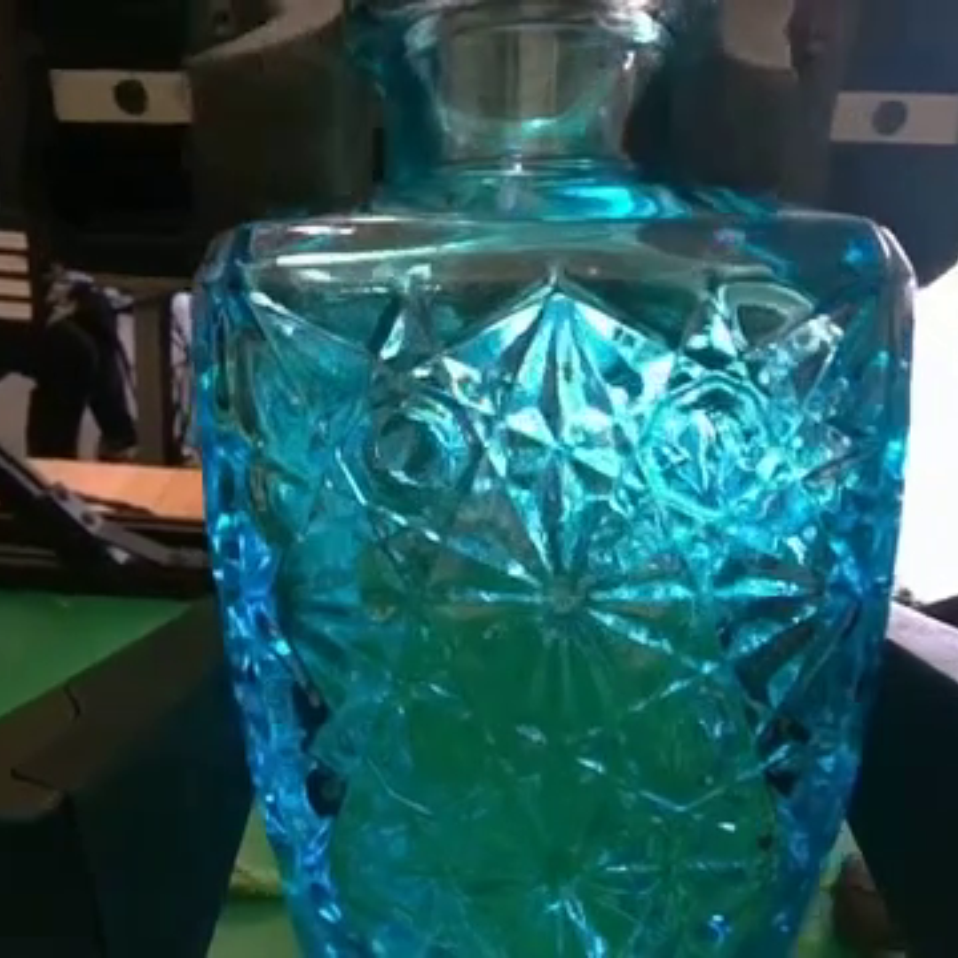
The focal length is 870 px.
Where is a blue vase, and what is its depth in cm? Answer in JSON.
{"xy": [552, 381], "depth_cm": 7.0}
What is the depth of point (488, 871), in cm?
7.9
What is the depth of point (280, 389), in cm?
7.2
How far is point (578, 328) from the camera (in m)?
0.070
